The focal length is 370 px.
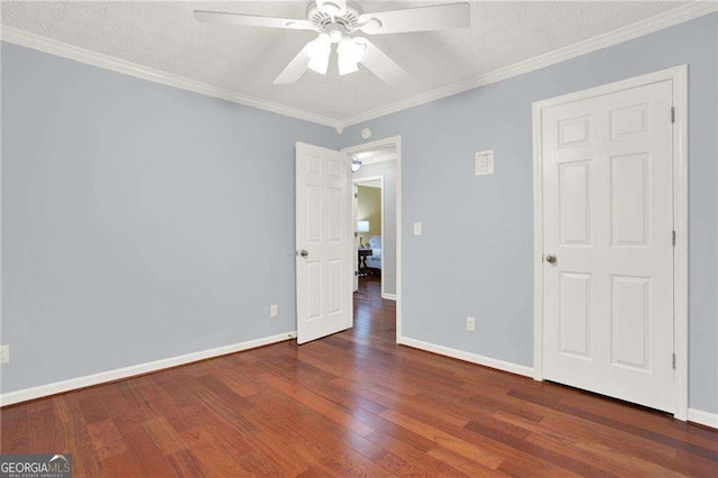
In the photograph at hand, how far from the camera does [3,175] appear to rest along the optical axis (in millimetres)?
2359

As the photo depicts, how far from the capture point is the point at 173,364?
10.1 feet

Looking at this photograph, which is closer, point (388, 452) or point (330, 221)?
point (388, 452)

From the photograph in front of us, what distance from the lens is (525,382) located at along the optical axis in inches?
108

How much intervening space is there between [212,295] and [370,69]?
2.35 metres

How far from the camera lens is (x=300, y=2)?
2055 mm

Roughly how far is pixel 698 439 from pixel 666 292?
797 mm

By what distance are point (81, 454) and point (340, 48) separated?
8.25 feet

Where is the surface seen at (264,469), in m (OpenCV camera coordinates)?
(-0.45, 1.10, 1.76)

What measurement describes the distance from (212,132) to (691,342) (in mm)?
3810

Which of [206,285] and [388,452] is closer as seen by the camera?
[388,452]

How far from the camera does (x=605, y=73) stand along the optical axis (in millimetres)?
2459

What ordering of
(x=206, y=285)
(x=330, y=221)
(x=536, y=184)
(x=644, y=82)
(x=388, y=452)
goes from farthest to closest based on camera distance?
1. (x=330, y=221)
2. (x=206, y=285)
3. (x=536, y=184)
4. (x=644, y=82)
5. (x=388, y=452)

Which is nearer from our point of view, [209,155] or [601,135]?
[601,135]

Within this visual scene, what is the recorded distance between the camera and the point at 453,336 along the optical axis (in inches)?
130

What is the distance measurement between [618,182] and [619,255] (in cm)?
48

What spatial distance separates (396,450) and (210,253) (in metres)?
2.29

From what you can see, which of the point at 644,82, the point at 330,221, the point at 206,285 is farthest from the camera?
the point at 330,221

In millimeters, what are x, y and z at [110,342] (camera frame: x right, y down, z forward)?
(-1878, 784, 2773)

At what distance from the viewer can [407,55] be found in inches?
106

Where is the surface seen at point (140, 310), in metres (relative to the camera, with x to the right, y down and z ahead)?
(-1.73, 0.57, 2.91)

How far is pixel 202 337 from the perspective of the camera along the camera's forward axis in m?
3.27

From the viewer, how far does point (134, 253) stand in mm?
2875
